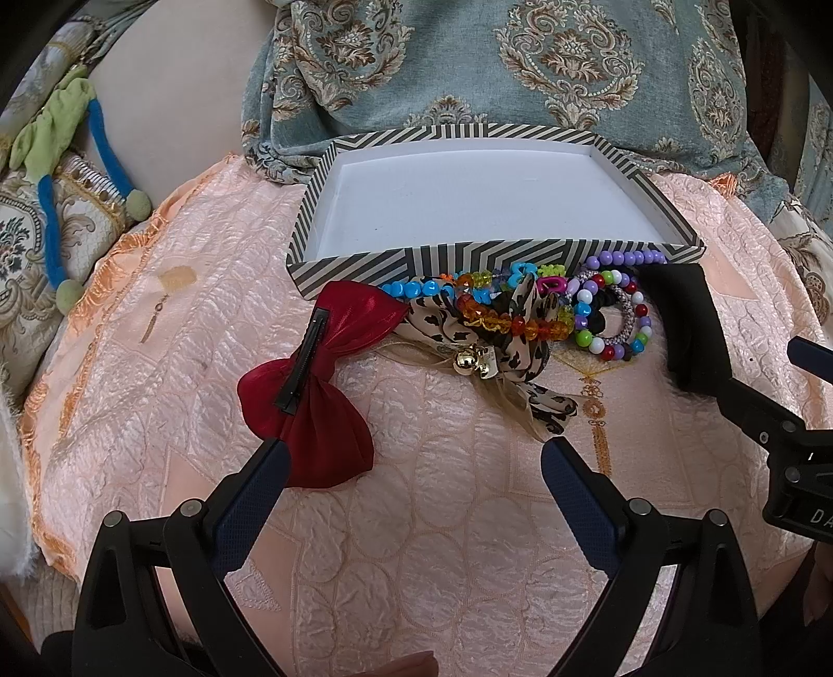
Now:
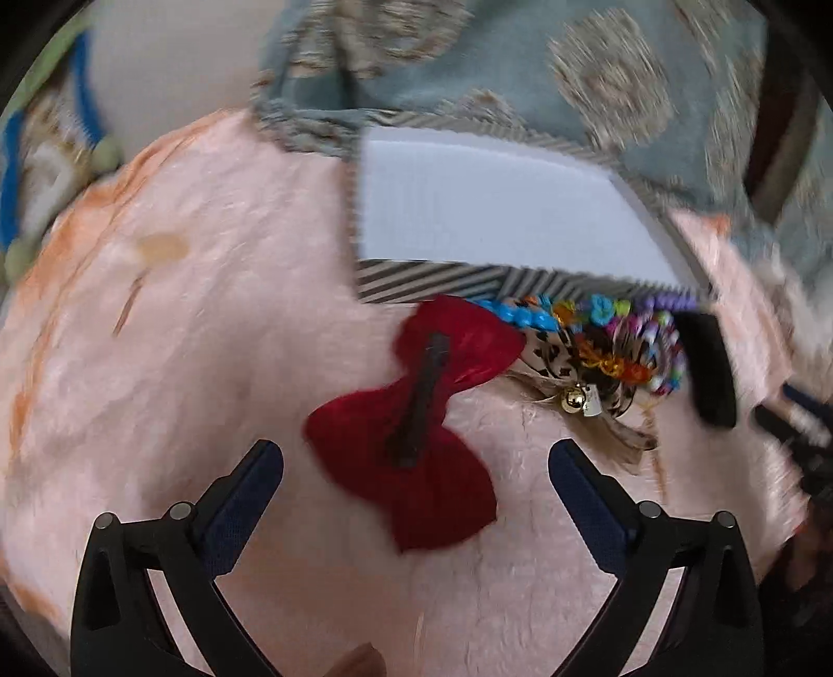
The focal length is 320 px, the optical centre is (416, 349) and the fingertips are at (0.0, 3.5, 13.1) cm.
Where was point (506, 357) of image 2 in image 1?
[385, 324]
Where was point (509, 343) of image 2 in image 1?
[389, 312]
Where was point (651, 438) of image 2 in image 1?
[574, 403]
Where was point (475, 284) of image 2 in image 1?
[388, 269]
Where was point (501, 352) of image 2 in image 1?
[380, 320]
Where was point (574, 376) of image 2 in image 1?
[473, 339]
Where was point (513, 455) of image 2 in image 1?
[402, 415]
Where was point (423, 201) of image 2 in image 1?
[373, 209]
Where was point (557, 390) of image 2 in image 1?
[452, 353]
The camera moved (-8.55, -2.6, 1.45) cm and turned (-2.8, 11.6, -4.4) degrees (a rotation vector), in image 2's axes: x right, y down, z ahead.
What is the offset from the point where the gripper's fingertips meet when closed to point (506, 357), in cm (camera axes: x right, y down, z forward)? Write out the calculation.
Match in image 1: (385, 324)
Lens distortion: small
Corrected for the turn = (385, 324) rotated by (2.8, -11.6, 4.4) degrees = (320, 302)
Shift in x = 320 - 506 = -186 px
Pixels from centre = 320 - 416 = -96 px
Depth = (focal length * move right - pixels from centre * move ahead) / shift = (320 * (-8.55) - (-96) * 1.45) / (-186) = (-2736 - (-139.2)) / (-186) = -2596.8 / (-186) = 14.0 cm
Right of the camera = (x - centre x) * depth / focal length = (506 - 416) * 14.0 / 320 = 3.9 cm
Down from the camera = (y - centre y) * depth / focal length = (357 - 349) * 14.0 / 320 = 0.3 cm
Offset = (right, down, depth) - fingertips = (3.9, 0.3, 14.0) - (0.0, 3.5, 13.1) = (3.9, -3.2, 0.9) cm
Between the fingers? no
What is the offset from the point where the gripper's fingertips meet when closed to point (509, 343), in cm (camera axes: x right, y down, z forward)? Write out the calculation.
Match in image 1: (389, 312)
Lens distortion: small
Corrected for the turn = (389, 312) rotated by (2.8, -11.6, 4.4) degrees = (325, 290)
Shift in x = 325 - 509 = -184 px
Pixels from centre = 325 - 416 = -91 px
Depth = (focal length * move right - pixels from centre * move ahead) / shift = (320 * (-8.55) - (-91) * 1.45) / (-184) = (-2736 - (-131.95)) / (-184) = -2604.05 / (-184) = 14.2 cm
Right of the camera = (x - centre x) * depth / focal length = (509 - 416) * 14.2 / 320 = 4.1 cm
Down from the camera = (y - centre y) * depth / focal length = (343 - 349) * 14.2 / 320 = -0.3 cm
Offset = (right, down, depth) - fingertips = (4.1, -0.3, 14.2) - (0.0, 3.5, 13.1) = (4.1, -3.8, 1.1) cm
Between the fingers? no
